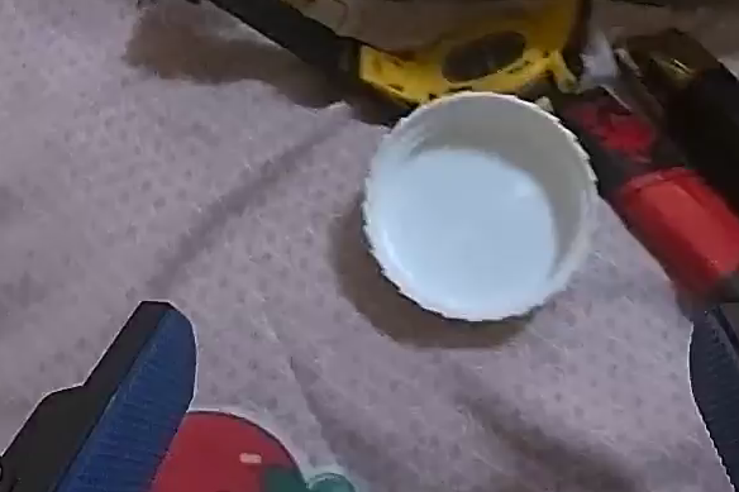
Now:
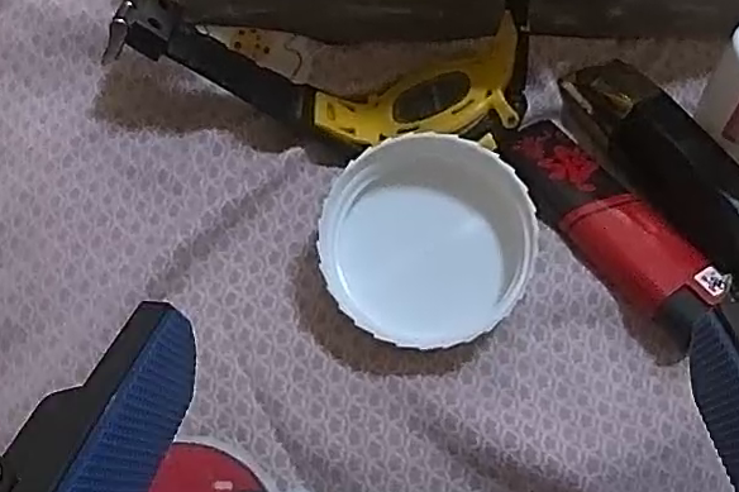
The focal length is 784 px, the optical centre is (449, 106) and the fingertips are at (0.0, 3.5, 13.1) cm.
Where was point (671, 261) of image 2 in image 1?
[726, 239]
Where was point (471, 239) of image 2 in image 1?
[523, 206]
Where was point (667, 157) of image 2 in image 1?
[725, 131]
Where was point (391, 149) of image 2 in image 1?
[445, 108]
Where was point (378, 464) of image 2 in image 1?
[418, 441]
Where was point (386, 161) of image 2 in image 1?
[440, 119]
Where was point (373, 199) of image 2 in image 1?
[424, 159]
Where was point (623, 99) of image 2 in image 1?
[680, 69]
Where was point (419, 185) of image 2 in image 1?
[472, 146]
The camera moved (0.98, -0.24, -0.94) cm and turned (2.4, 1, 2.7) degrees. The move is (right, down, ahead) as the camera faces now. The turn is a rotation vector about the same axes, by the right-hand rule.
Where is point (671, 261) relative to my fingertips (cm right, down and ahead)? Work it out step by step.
Match in image 1: (726, 239)
Lens distortion: too large to triangulate
Depth ~ 18.7 cm
Right of the camera ~ 5.5 cm
Down from the camera ~ 3.9 cm
Offset = (right, down, depth) - fingertips = (5.5, 3.9, 18.7) - (0.0, 3.5, 13.1) = (5.5, 0.4, 5.6) cm
Between the fingers? no
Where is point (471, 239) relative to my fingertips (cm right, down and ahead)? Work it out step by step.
Match in image 1: (523, 206)
Lens distortion: small
Without the rotation = (523, 206) rotated by (-2.4, -1, -2.7) degrees = (515, 236)
Parallax in x = 515 - 471 = 44 px
Pixels from centre = 515 - 449 = 66 px
Depth = (focal length * move right - pixels from centre * move ahead) / parallax = (784 * 0.98 - 66 * (-0.94)) / 44 = (768.32 - (-62.04)) / 44 = 830.36 / 44 = 18.9 cm
Right of the camera = (x - centre x) * depth / focal length = (471 - 449) * 18.9 / 784 = 0.5 cm
Down from the camera = (y - centre y) * depth / focal length = (239 - 106) * 18.9 / 784 = 3.2 cm
Offset = (right, down, depth) - fingertips = (0.5, 3.2, 18.9) - (0.0, 3.5, 13.1) = (0.5, -0.3, 5.8) cm
Between the fingers? no
